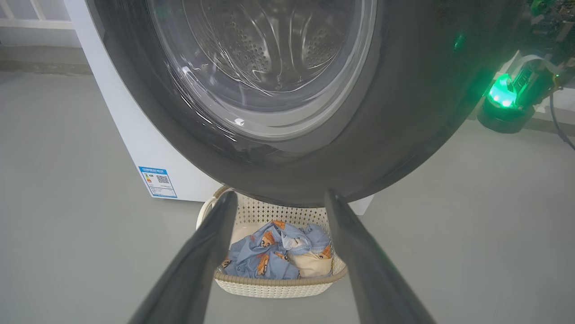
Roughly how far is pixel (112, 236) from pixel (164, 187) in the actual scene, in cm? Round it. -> 16 cm.
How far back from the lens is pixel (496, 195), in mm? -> 725 mm.
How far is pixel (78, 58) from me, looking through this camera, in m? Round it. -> 1.06 m.
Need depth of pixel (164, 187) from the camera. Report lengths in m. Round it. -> 0.54 m.
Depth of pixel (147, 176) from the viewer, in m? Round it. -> 0.52 m.
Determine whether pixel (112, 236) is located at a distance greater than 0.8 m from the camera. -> Nope.
